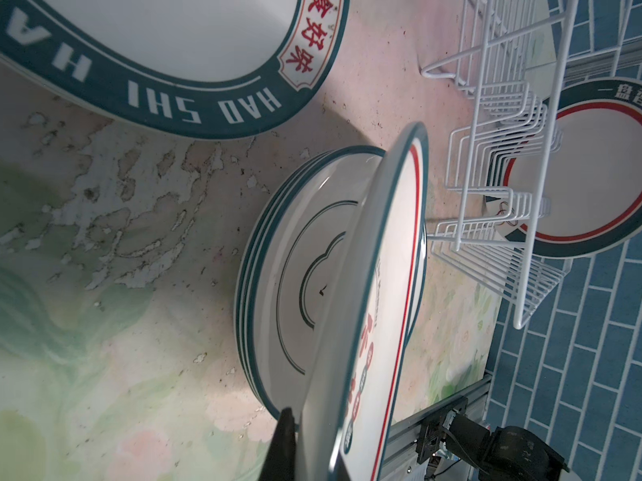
Operator: Compute the depth of pixel (465,31) in camera coordinates. I need it in m. Leave out the unit.
Robot: 0.347
Operator: I'd like the distance from the camera to pixel (573,409). I need it in m. Leave out the unit.
Robot: 0.625
Operator: I want to know how far pixel (280,434) is from the camera. I need it in m. Leave out the unit.
Robot: 0.070
